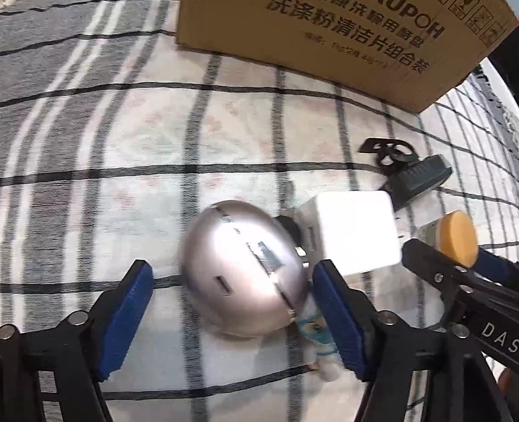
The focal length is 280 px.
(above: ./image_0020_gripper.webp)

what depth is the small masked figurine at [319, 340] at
About 12.1 cm from the camera.
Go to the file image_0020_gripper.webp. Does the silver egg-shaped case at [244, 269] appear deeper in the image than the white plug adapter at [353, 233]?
no
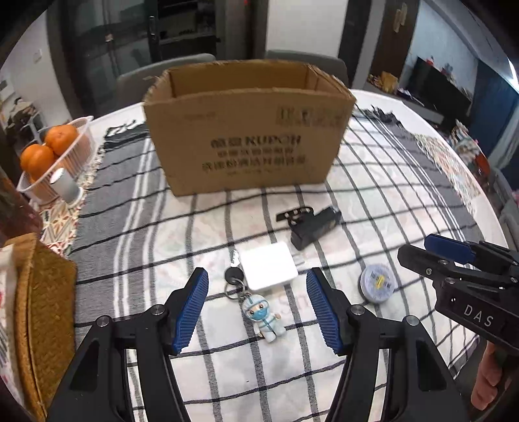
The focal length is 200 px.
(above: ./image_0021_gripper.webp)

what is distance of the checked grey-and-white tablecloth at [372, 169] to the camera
I'd estimate 33.1 cm.
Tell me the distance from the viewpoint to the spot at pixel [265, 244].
It's 24.2 cm away.
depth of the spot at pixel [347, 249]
I'd estimate 24.1 cm.
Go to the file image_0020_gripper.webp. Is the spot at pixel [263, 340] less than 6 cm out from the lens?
no
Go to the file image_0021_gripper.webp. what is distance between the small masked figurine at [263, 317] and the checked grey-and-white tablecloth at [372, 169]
Straight line: 32.9 cm.
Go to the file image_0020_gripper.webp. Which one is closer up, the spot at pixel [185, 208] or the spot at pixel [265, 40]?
The spot at pixel [185, 208] sits closer.
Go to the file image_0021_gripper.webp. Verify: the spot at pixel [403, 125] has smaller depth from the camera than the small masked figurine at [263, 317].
no
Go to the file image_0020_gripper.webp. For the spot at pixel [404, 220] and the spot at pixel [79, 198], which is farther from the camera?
The more distant is the spot at pixel [404, 220].
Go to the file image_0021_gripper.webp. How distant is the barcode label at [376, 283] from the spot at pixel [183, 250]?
Straight line: 23.8 cm.
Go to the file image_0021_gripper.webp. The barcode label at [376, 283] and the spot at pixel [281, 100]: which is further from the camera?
The barcode label at [376, 283] is the more distant one.
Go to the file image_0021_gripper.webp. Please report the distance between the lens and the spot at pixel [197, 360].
Maybe 16.5 cm.
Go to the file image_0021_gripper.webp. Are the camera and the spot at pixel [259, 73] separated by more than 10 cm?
yes
